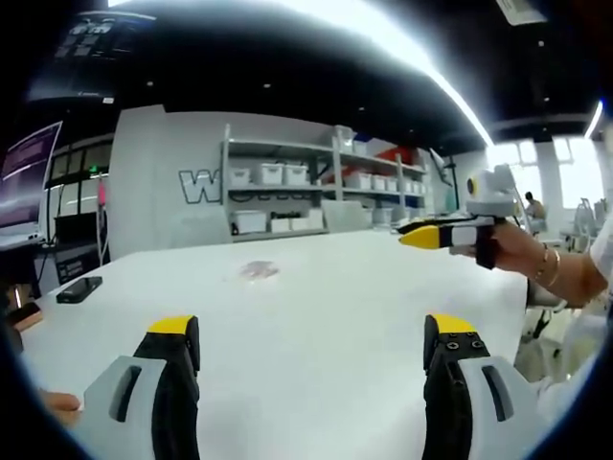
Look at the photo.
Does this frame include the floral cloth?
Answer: no
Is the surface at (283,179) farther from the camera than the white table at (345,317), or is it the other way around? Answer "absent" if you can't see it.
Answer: surface at (283,179)
